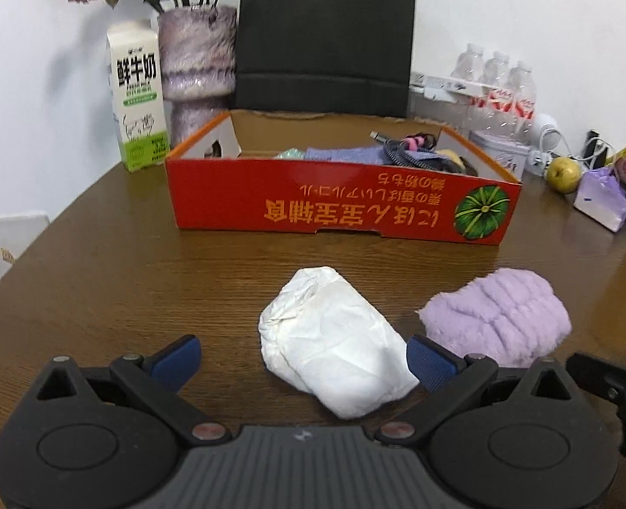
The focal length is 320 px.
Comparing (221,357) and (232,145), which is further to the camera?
(232,145)

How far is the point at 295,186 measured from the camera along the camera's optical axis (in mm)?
256

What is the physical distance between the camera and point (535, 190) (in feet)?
1.494

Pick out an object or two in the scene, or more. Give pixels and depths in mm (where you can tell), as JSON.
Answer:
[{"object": "brown wood-grain bench", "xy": [132, 281], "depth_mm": 224}, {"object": "folded lilac cloth", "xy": [344, 155]}, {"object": "white-and-green milk carton", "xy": [137, 95], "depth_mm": 364}]

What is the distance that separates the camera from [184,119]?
0.435m

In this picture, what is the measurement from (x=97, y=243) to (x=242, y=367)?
8.12 inches

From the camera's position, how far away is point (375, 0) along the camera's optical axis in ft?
1.110

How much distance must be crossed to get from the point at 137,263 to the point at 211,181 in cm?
9.4

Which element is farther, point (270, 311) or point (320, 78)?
point (320, 78)

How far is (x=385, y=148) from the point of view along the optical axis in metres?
0.281

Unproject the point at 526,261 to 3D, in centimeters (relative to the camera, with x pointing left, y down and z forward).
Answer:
(-21.5, 0.7, 27.3)

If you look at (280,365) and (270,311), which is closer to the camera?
(280,365)

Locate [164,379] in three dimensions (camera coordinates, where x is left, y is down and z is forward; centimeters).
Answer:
(5.2, 4.4, 9.9)

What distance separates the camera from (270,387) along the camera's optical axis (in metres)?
0.161

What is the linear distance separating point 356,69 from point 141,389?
46.0 centimetres

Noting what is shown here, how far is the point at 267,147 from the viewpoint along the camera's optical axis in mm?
457

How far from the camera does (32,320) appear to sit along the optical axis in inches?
6.93
